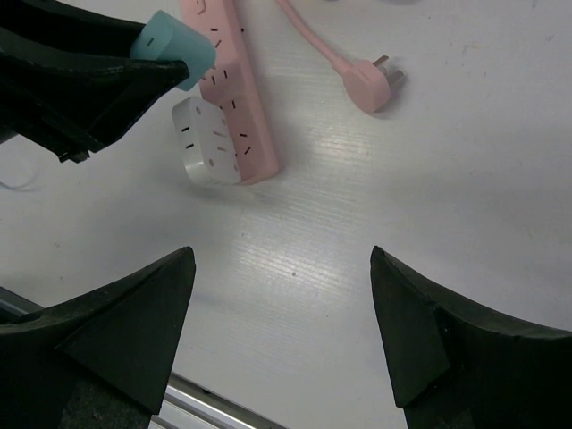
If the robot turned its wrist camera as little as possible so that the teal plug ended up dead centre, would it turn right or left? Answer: left
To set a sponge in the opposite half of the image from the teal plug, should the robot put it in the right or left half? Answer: right
